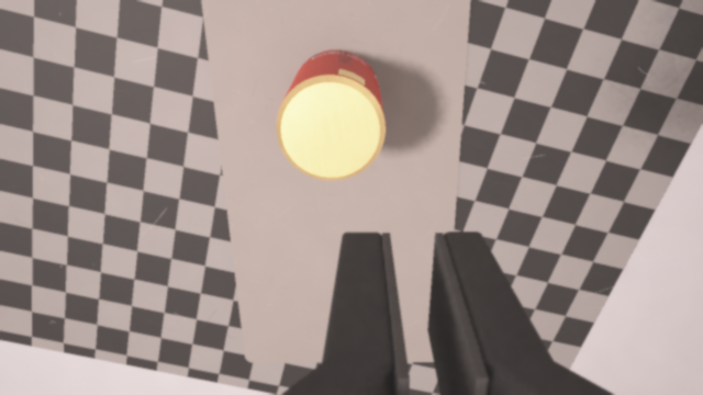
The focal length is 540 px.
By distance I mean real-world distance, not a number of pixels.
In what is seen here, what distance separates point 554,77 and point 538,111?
1.21 inches

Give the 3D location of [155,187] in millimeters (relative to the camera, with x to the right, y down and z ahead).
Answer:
(-182, -10, 500)

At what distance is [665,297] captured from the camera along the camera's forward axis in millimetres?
1459

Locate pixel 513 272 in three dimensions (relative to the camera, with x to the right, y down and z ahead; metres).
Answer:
(0.161, 0.075, 0.534)

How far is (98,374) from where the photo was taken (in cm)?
159.4

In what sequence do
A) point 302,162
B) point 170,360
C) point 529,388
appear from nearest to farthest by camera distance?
1. point 529,388
2. point 302,162
3. point 170,360

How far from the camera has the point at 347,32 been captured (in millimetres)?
440

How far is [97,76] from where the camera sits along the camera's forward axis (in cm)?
45.8

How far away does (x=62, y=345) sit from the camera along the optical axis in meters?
0.578

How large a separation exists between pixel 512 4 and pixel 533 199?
0.576ft

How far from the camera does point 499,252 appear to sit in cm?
52.5

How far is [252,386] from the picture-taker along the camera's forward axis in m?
0.599

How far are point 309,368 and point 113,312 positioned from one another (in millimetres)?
214

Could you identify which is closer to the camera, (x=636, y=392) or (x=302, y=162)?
(x=302, y=162)

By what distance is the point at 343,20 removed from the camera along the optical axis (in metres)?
0.436

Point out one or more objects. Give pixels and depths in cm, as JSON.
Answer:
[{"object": "can", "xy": [332, 116], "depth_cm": 35.6}]

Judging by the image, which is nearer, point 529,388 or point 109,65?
point 529,388

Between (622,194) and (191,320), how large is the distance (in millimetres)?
443
